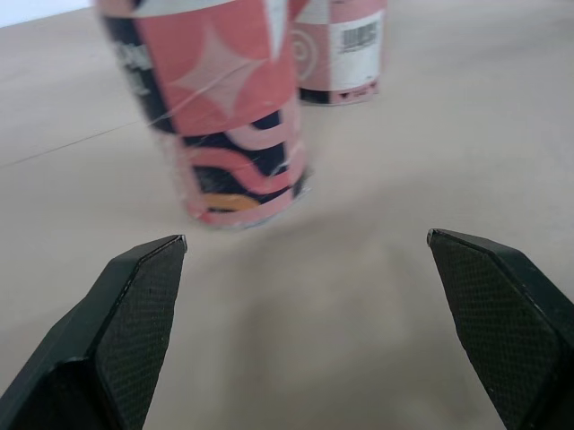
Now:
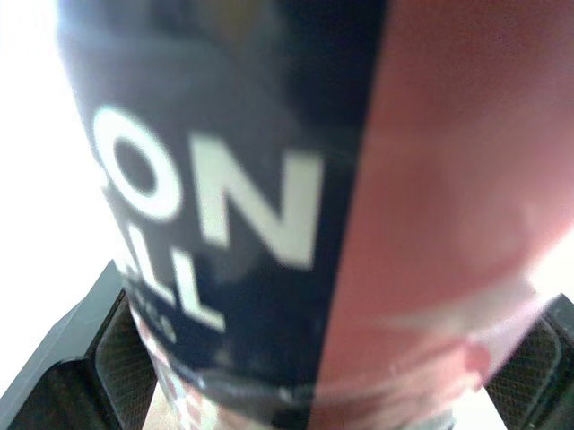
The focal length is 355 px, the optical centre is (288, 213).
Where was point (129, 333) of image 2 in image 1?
on the gripper
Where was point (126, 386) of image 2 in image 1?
on the gripper
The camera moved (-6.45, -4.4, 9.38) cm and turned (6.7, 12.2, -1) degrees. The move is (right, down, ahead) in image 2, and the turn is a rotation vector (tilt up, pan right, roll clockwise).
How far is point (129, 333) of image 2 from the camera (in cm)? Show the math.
In image 1: it moves with the camera, so can't triangulate
Depth by eye ≈ 6.4 cm
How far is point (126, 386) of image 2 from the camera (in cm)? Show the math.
In image 1: it moves with the camera, so can't triangulate
Depth by eye ≈ 6.3 cm
